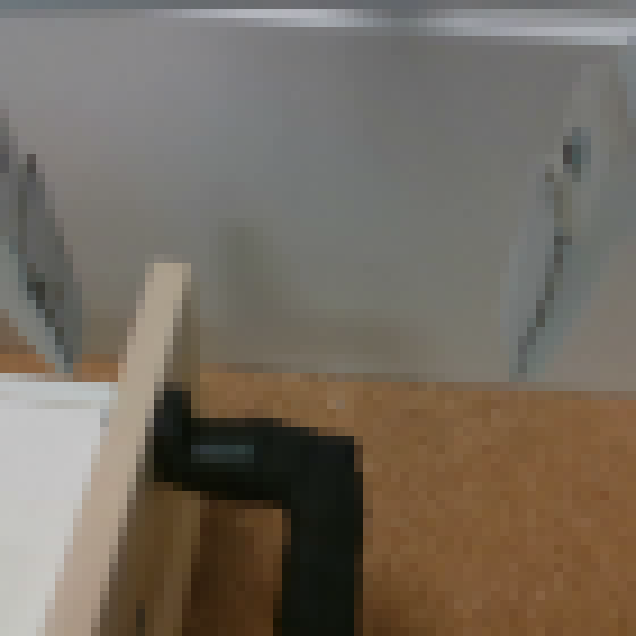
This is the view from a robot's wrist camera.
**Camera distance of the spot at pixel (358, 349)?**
558 millimetres.

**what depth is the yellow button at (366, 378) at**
The camera can't see the yellow button from here.

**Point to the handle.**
(295, 504)

